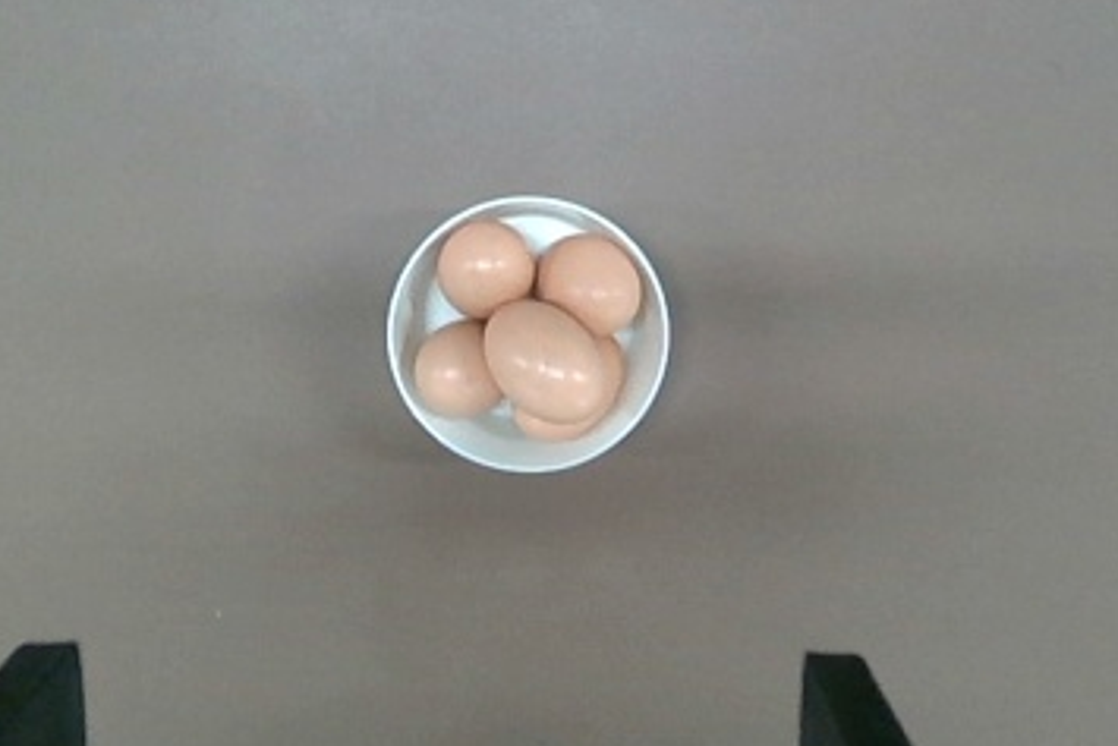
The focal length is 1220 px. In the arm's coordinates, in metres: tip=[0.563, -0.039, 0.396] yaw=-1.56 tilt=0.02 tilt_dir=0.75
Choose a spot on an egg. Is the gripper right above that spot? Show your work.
Egg: pixel (486, 259)
Spot straight below the gripper: (510, 290)
Gap right in the picture ≈ -0.010 m
Gap up in the picture ≈ 0.013 m
Picture right, in the arm's axes = (cos(yaw), sin(yaw)) = (cos(-1.56), sin(-1.56)) = (0.011, -1.000)
Picture up, in the arm's axes = (-sin(yaw), cos(yaw)) = (1.000, 0.011)
Move = gap right * picture right + gap up * picture up = -0.010 * (0.011, -1.000) + 0.013 * (1.000, 0.011) = (0.013, 0.010) m
Target = tip + move = (0.563, -0.039) + (0.013, 0.010) = (0.576, -0.029) m
Distance to move = sqrt(0.013^2 + 0.010^2) = 0.016 m
Lined up (within 0.02 m)? 0.016 < 0.02, so yes
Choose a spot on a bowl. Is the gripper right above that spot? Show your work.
Bowl: pixel (417, 310)
Spot straight below the gripper: (510, 290)
Gap right in the picture ≈ -0.042 m
Gap up in the picture ≈ -0.012 m
Picture right, in the arm's axes = (cos(yaw), sin(yaw)) = (cos(-1.56), sin(-1.56)) = (0.011, -1.000)
Picture up, in the arm's axes = (-sin(yaw), cos(yaw)) = (1.000, 0.011)
Move = gap right * picture right + gap up * picture up = -0.042 * (0.011, -1.000) + (-0.012) * (1.000, 0.011) = (-0.012, 0.042) m
Target = tip + move = (0.563, -0.039) + (-0.012, 0.042) = (0.551, 0.003) m
Distance to move = sqrt((-0.012)^2 + 0.042^2) = 0.044 m
Lined up (within 0.02 m)? 0.044 >= 0.02, so no
